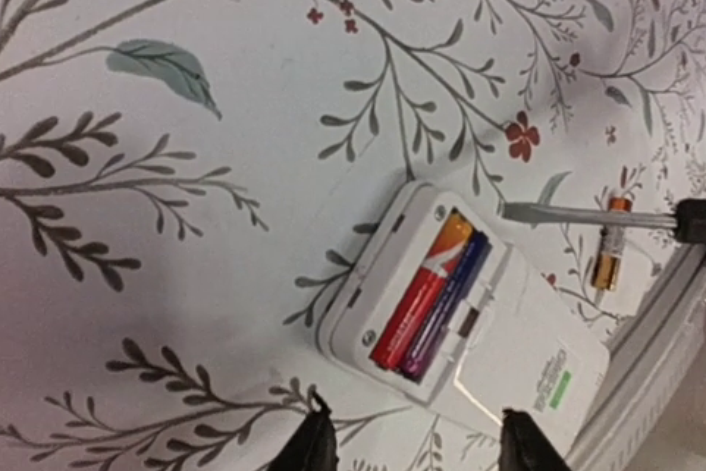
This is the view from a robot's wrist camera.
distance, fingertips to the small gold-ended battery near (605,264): 14.6 centimeters.
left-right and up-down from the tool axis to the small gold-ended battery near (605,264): Right by 8.4 centimeters; down by 3.9 centimeters.
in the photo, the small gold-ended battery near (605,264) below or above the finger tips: Above.
